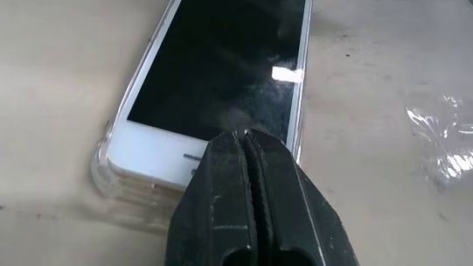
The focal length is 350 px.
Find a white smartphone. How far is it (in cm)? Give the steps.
Position in the image: (222, 67)
Edge pixels: (144, 58), (302, 90)
Size in the image = sqrt((302 - 144)^2 + (90 - 58)^2) = 161 px
Real size ≈ 5.9 cm
Depth = focal length * real size / size in the image = 350 * 5.9 / 161 = 12.8 cm
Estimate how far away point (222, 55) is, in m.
0.131
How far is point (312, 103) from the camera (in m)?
0.132
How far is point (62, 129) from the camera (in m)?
0.112
